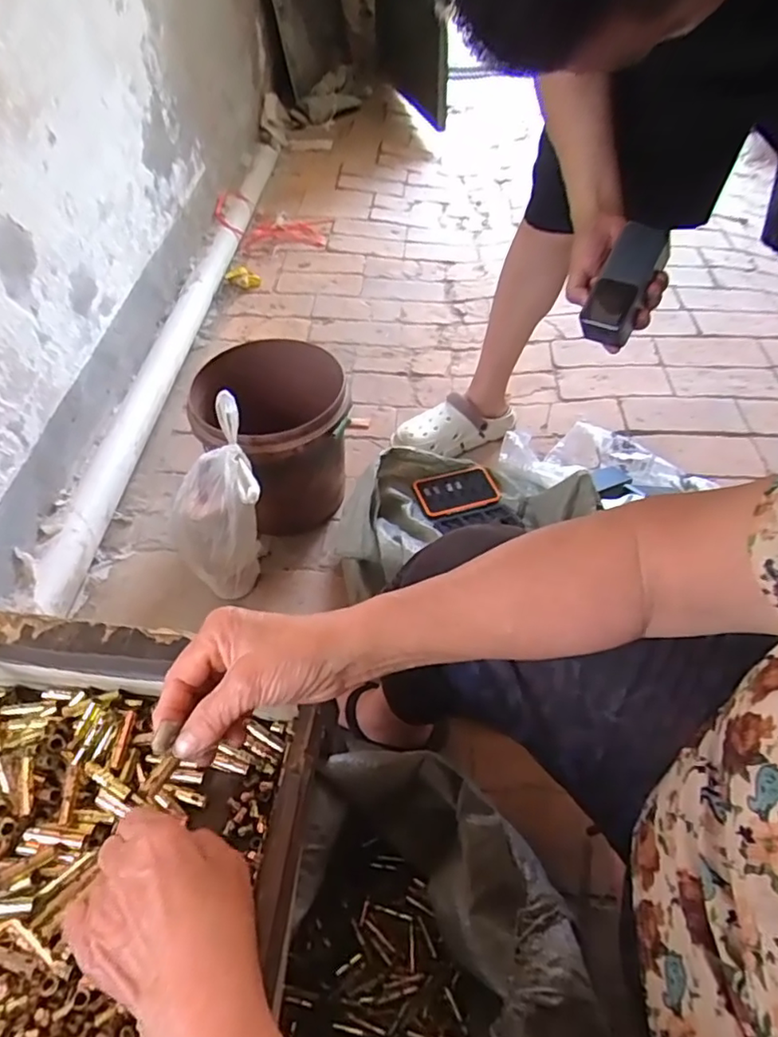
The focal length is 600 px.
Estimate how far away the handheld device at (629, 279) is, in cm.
71.3
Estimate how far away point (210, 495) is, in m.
0.873
